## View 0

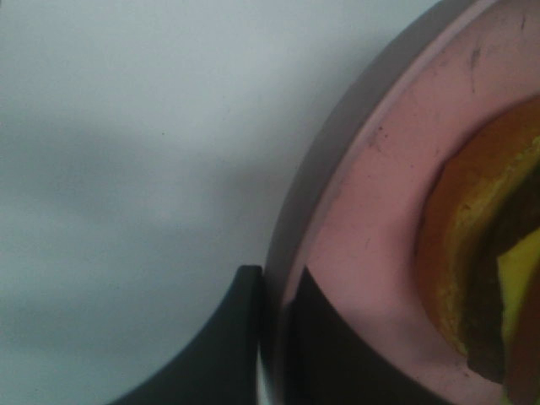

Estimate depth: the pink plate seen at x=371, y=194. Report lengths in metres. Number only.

0.119

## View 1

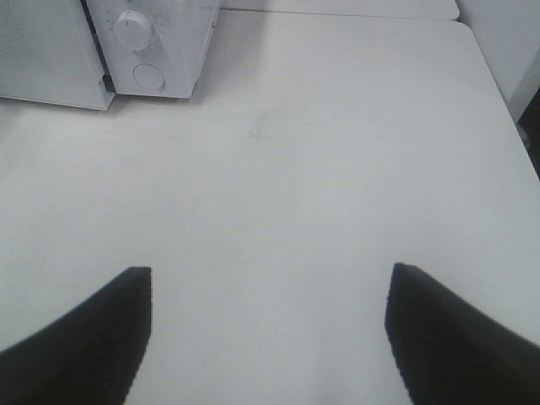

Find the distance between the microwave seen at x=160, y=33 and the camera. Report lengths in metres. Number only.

0.448

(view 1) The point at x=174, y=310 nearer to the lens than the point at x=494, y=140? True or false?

true

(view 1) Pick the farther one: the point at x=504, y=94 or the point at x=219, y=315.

point at x=504, y=94

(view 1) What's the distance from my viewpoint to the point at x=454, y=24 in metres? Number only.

0.660

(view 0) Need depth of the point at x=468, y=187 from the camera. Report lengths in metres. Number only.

0.120

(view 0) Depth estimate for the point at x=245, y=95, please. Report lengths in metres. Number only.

0.193

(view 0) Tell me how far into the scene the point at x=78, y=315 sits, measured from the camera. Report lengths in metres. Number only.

0.195

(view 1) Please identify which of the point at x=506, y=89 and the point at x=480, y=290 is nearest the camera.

point at x=480, y=290

